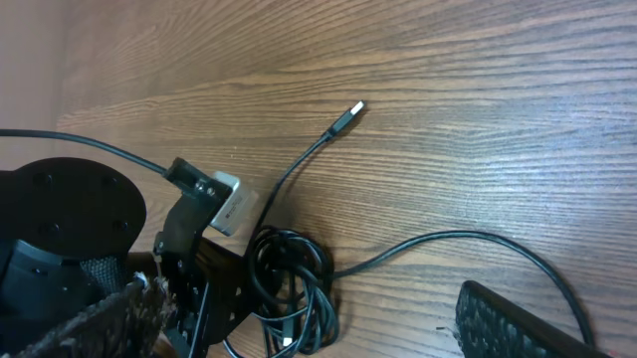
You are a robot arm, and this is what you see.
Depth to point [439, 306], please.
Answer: ~0.227m.
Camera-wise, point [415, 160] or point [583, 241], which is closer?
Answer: Point [583, 241].
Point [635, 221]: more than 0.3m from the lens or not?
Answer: No.
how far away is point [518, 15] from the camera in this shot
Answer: ~0.212m.
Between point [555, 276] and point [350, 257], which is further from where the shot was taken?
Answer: Point [350, 257].
